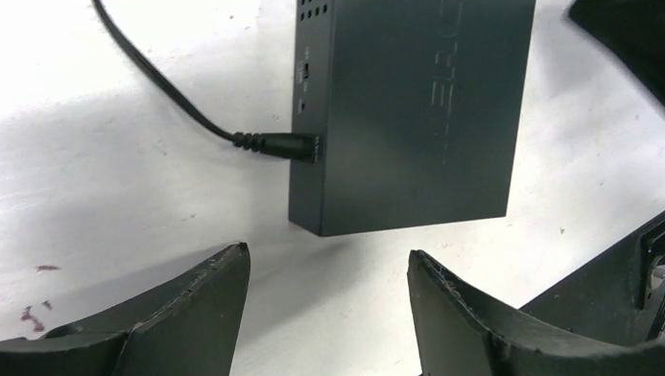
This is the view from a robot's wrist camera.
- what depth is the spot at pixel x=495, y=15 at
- The camera is separated from the spot at pixel x=495, y=15 by 0.164 meters.
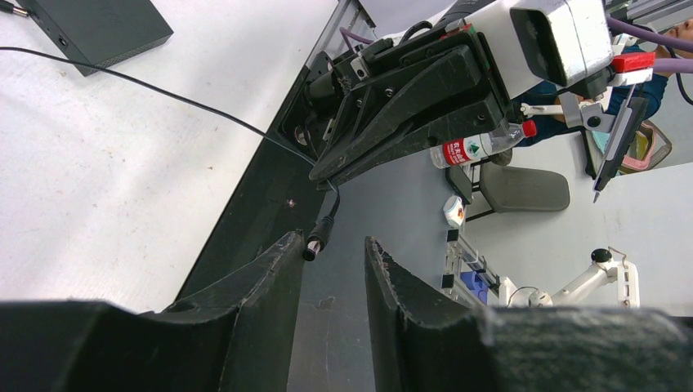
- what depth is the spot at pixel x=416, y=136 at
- The camera is separated from the spot at pixel x=416, y=136 by 0.226 meters.
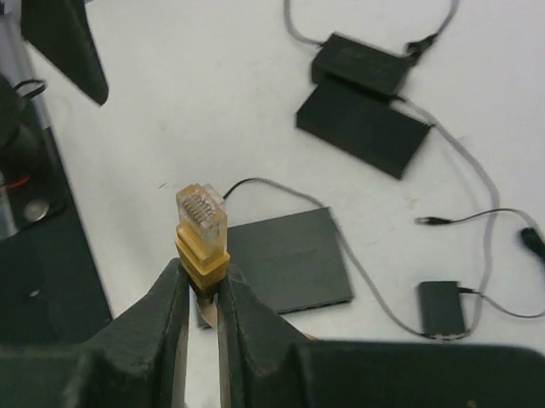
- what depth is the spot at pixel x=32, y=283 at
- The camera is separated from the spot at pixel x=32, y=283 by 0.485 meters.
